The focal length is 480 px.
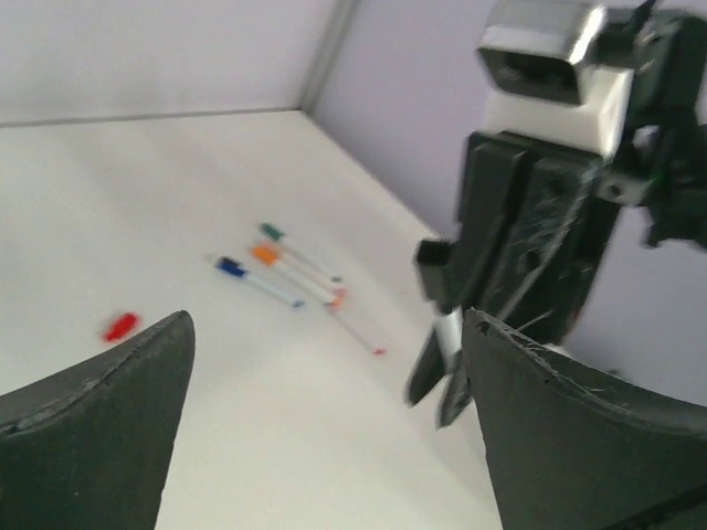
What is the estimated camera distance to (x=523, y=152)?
0.690 feet

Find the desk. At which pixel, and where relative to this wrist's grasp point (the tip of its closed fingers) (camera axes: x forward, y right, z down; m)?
[28,221], offset (0.313, -0.321, -0.062)

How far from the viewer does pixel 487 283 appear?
21.8cm

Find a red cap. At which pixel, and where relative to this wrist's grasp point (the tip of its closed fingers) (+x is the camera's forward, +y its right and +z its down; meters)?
[122, 326], offset (0.270, -0.202, 0.037)

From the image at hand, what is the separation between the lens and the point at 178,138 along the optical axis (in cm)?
67.2

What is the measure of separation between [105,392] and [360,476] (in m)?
0.383

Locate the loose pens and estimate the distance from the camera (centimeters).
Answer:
[287,271], 56.7 centimeters

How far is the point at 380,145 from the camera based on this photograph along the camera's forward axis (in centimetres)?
87.7

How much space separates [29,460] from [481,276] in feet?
0.613

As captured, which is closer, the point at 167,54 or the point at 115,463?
the point at 115,463

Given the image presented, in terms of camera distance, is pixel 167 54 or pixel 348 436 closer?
pixel 348 436

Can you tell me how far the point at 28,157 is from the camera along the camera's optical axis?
0.522m

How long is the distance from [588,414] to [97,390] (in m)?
0.087

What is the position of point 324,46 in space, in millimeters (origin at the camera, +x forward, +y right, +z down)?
(867, -54, -400)

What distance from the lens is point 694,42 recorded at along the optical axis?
235mm

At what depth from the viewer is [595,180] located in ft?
0.660

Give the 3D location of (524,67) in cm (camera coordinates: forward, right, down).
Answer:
(19.2, 6.8, -7.9)

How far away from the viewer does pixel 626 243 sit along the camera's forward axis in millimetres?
679

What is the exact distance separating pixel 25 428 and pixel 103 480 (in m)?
0.029

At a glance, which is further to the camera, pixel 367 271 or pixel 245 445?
pixel 367 271
